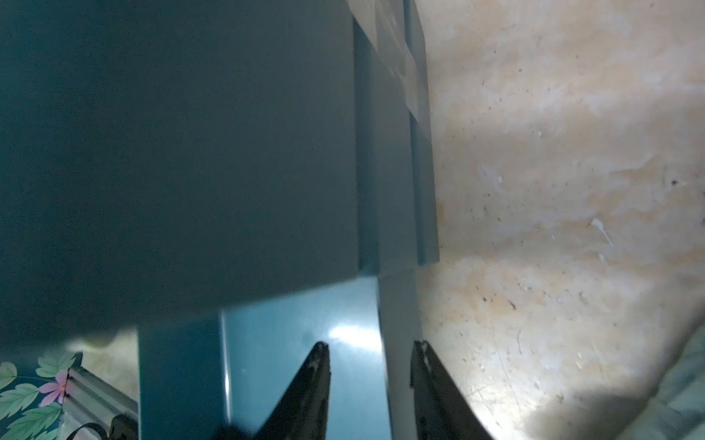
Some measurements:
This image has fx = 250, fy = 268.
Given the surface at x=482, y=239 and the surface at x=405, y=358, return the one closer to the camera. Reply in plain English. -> Of the surface at x=482, y=239 and the surface at x=405, y=358, the camera is closer to the surface at x=405, y=358.
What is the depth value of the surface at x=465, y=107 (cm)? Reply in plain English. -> From the look of it, the surface at x=465, y=107 is 22.4 cm from the camera.
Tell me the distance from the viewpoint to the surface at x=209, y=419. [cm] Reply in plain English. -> The depth at the surface at x=209, y=419 is 22.2 cm.
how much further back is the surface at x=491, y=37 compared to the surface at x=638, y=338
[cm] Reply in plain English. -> The depth gap between the surface at x=638, y=338 and the farther surface at x=491, y=37 is 6.4 cm.
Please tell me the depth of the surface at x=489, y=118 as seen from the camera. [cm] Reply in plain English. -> The surface at x=489, y=118 lies at roughly 21.4 cm from the camera.
